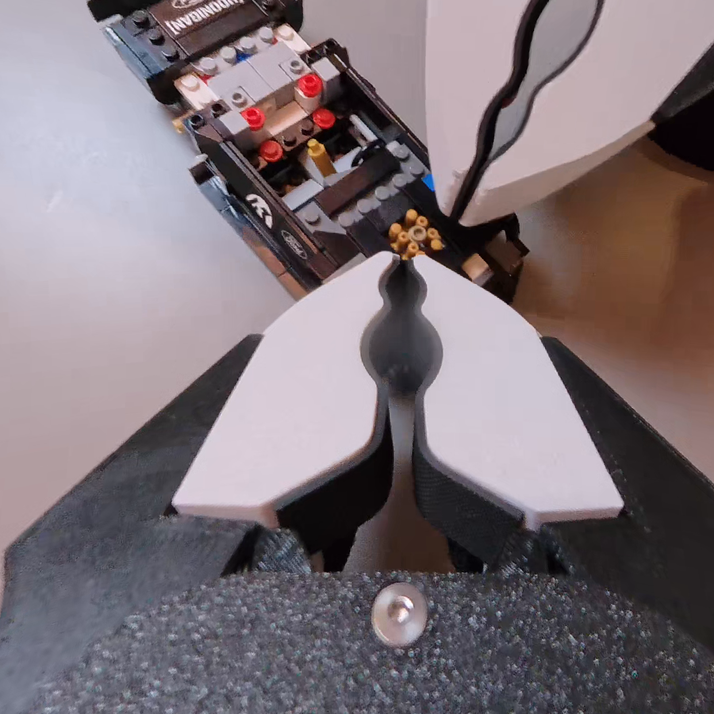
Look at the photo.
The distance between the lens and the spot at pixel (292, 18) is 0.16 meters.
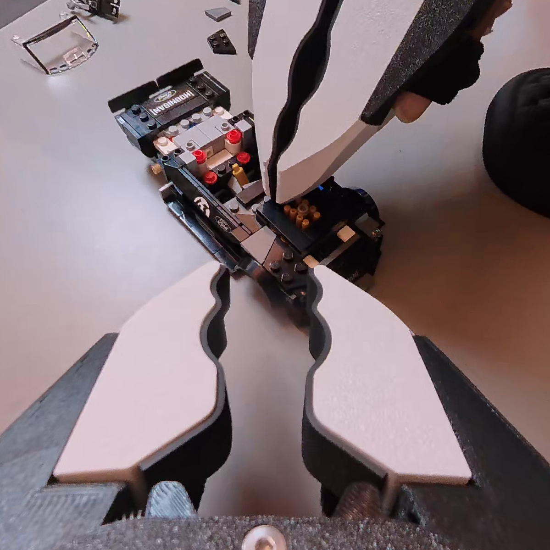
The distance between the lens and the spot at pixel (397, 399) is 0.07 meters.
